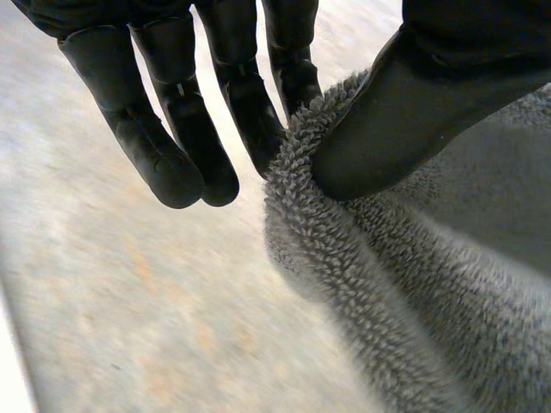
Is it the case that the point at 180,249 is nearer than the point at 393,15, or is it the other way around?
the point at 180,249

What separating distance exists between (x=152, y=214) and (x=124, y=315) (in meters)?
0.174

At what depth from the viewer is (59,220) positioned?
60.0cm

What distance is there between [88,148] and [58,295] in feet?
0.900

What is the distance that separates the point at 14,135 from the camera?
2.154ft

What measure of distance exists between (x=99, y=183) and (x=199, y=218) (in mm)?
203

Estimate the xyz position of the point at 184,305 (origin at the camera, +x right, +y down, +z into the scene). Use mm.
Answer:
(-149, 157, 549)

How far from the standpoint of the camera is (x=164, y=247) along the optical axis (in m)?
0.580

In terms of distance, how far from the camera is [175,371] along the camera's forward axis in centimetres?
52.0

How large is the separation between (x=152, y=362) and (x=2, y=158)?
0.487m

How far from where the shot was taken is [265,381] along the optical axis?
0.512 meters

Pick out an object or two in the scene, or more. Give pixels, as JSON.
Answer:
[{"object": "towel", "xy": [405, 318]}]

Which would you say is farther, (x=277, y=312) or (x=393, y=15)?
(x=393, y=15)

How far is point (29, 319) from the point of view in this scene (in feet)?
1.798

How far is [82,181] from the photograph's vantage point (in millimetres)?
622

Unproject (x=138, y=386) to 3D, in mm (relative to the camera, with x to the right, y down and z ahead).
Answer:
(-212, 273, 514)

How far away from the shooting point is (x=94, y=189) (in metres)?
0.616
